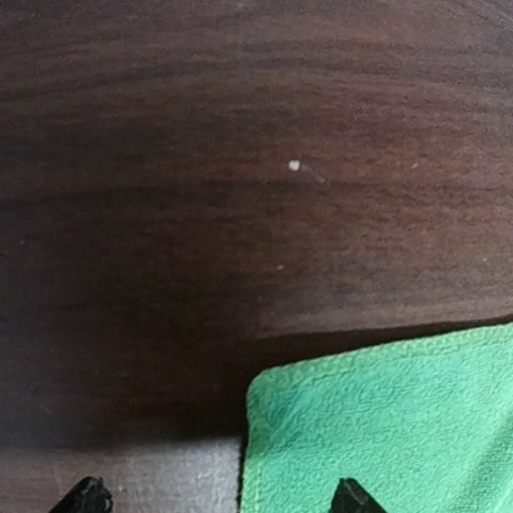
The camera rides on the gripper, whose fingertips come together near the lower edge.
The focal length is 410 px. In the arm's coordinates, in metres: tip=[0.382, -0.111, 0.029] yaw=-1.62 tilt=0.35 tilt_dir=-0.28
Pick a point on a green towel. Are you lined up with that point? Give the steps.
Green towel: at (465, 429)
Going straight down, the gripper lands at: (211, 463)
Gap right in the picture: about 0.089 m
Gap up in the picture: about 0.001 m
Picture right, in the arm's axes = (cos(yaw), sin(yaw)) = (cos(-1.62), sin(-1.62)) = (-0.049, -0.999)
Picture up, in the arm's axes = (-sin(yaw), cos(yaw)) = (0.999, -0.049)
Move = gap right * picture right + gap up * picture up = 0.089 * (-0.049, -0.999) + 0.001 * (0.999, -0.049) = (-0.003, -0.089) m
Goal = tip + move = (0.382, -0.111) + (-0.003, -0.089) = (0.379, -0.200) m
Distance to move = sqrt((-0.003)^2 + (-0.089)^2) = 0.089 m
Lined up (within 0.02 m)? 0.089 >= 0.02, so no
